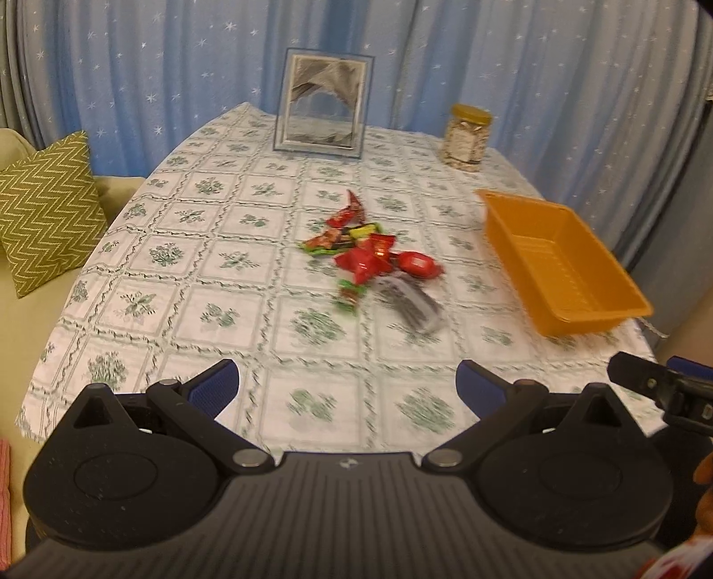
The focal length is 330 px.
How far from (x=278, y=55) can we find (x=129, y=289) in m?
0.75

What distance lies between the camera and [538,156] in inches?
37.96

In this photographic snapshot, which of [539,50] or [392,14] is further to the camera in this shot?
[539,50]

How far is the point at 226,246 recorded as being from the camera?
39.8 cm

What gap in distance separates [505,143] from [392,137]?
0.46m

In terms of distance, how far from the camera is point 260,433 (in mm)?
240

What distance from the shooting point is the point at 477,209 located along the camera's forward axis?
0.56m

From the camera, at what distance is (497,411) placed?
76 mm

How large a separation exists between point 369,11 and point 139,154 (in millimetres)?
852

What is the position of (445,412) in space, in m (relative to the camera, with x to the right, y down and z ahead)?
(0.087, 0.117, 0.273)

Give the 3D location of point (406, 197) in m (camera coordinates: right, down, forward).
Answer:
(0.099, -0.140, 0.543)

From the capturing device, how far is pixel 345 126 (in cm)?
59.1

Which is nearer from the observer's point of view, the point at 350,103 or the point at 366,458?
the point at 366,458

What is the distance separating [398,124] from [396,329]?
728 mm

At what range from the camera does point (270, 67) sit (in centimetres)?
75.8

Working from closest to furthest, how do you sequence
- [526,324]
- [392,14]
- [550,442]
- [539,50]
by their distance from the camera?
1. [550,442]
2. [526,324]
3. [392,14]
4. [539,50]

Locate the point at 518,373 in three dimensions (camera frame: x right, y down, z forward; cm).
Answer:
(18.1, 9.7, 31.1)

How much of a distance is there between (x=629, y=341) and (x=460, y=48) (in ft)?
2.78

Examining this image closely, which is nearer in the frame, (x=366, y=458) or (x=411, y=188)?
(x=366, y=458)

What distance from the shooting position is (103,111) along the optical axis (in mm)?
785

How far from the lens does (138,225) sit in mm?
407

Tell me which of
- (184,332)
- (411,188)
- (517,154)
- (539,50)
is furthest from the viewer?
(517,154)

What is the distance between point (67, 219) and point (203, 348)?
2.571 feet
